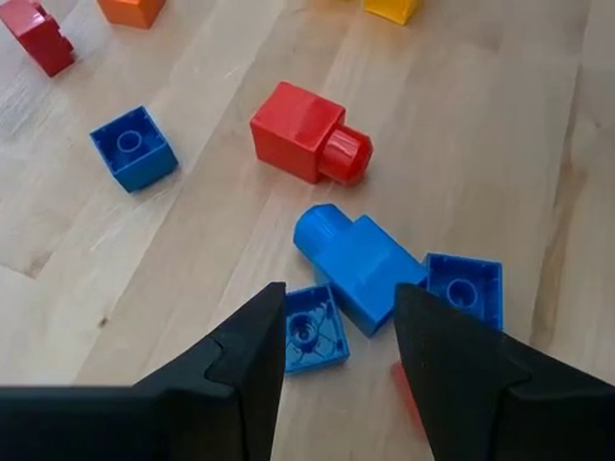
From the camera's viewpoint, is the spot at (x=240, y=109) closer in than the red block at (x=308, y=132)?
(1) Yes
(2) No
(2)
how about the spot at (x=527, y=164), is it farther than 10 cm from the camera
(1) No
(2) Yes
(2)
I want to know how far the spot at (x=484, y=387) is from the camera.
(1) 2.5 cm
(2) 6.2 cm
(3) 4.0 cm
(2)
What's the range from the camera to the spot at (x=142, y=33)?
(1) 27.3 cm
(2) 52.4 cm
(1)
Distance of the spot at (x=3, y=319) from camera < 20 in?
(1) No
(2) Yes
(2)
